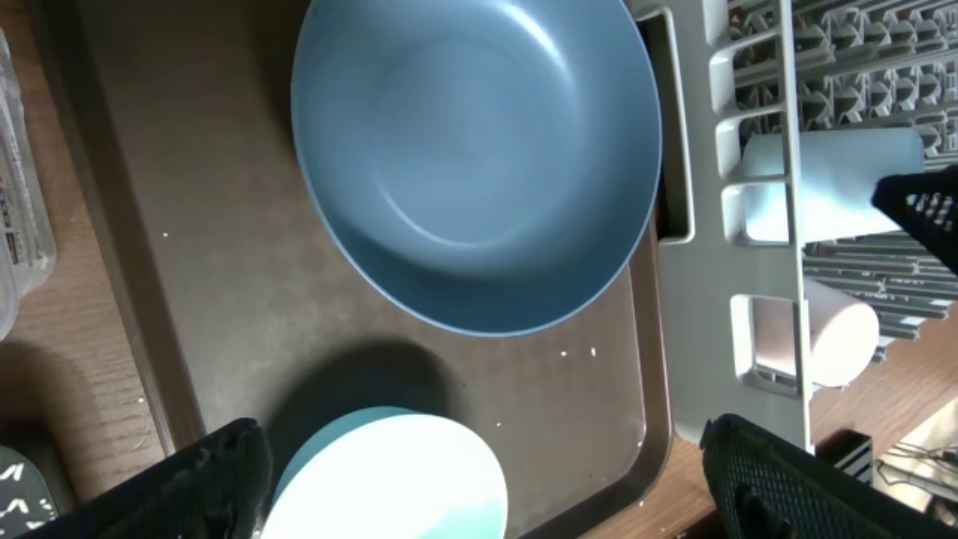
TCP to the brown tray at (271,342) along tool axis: 12.4 cm
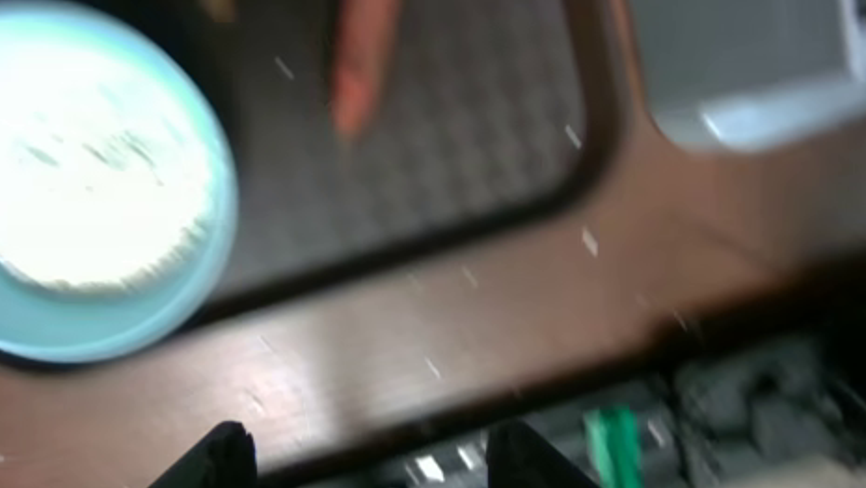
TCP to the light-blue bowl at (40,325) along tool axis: 11.6 cm
